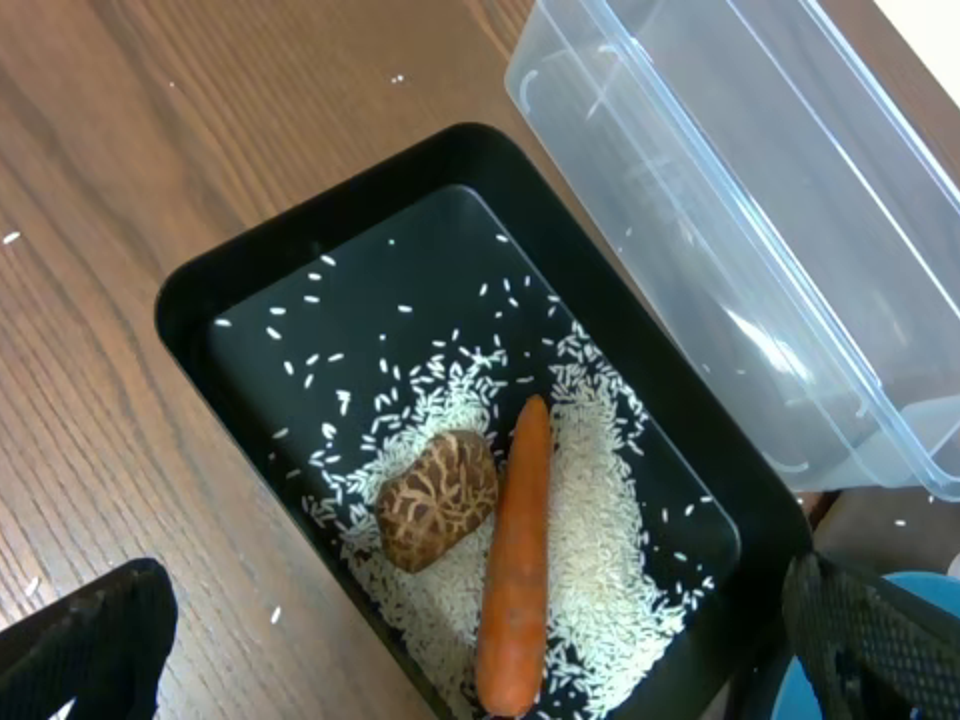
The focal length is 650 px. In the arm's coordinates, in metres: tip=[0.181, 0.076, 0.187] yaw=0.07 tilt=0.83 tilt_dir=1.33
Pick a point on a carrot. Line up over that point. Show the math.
Carrot: at (515, 591)
Going straight down, the gripper lands at: (331, 580)
Error right in the image ≈ 0.073 m
Error up in the image ≈ -0.004 m
Image right, in the arm's axes = (cos(yaw), sin(yaw)) = (cos(0.07), sin(0.07)) = (0.998, 0.070)
Image up, in the arm's axes = (-sin(yaw), cos(yaw)) = (-0.070, 0.998)
Move = error right × image right + error up × image up = 0.073 × (0.998, 0.070) + (-0.004) × (-0.070, 0.998) = (0.073, 0.001) m
Target = tip + move = (0.181, 0.076) + (0.073, 0.001) = (0.254, 0.077) m
Length of the move = √(0.073² + 0.001²) = 0.073 m
Already lined up (within 0.02 m)? 0.073 ≥ 0.02, so no
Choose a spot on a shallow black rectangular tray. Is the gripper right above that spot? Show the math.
Shallow black rectangular tray: at (459, 191)
Going straight down, the gripper lands at: (331, 580)
Error right in the image ≈ 0.051 m
Error up in the image ≈ 0.197 m
Image right, in the arm's axes = (cos(yaw), sin(yaw)) = (cos(0.07), sin(0.07)) = (0.998, 0.070)
Image up, in the arm's axes = (-sin(yaw), cos(yaw)) = (-0.070, 0.998)
Move = error right × image right + error up × image up = 0.051 × (0.998, 0.070) + 0.197 × (-0.070, 0.998) = (0.037, 0.200) m
Target = tip + move = (0.181, 0.076) + (0.037, 0.200) = (0.218, 0.276) m
Length of the move = √(0.037² + 0.200²) = 0.203 m
Lined up (within 0.02 m)? 0.203 ≥ 0.02, so no
